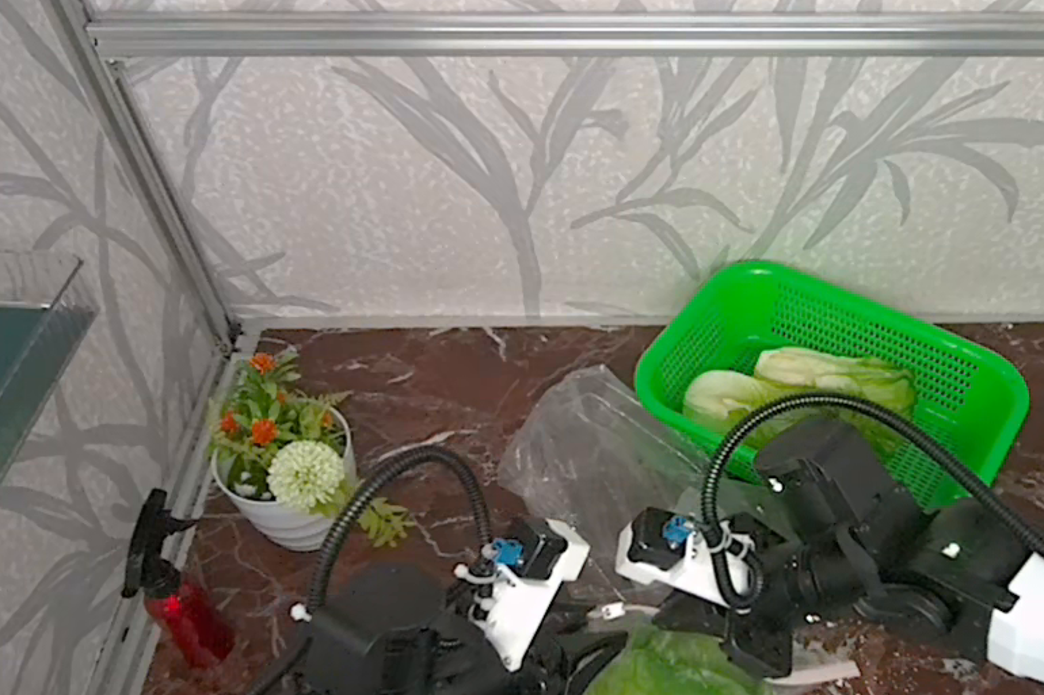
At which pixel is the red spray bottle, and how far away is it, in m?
(201, 634), 0.916 m
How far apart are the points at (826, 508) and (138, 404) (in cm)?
84.6
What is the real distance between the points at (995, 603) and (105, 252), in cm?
94.1
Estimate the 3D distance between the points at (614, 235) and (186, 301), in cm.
51.7
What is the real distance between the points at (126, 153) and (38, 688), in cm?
53.6
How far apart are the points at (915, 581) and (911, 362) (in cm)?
61.3
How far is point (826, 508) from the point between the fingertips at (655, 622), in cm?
20.2
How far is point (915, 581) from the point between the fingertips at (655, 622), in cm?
24.7
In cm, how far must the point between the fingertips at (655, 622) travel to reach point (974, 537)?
26.9
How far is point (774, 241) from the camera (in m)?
1.187
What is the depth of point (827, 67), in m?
1.012
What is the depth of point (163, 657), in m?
0.950
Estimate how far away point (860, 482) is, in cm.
58.3
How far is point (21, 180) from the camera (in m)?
0.896
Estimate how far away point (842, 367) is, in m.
1.077
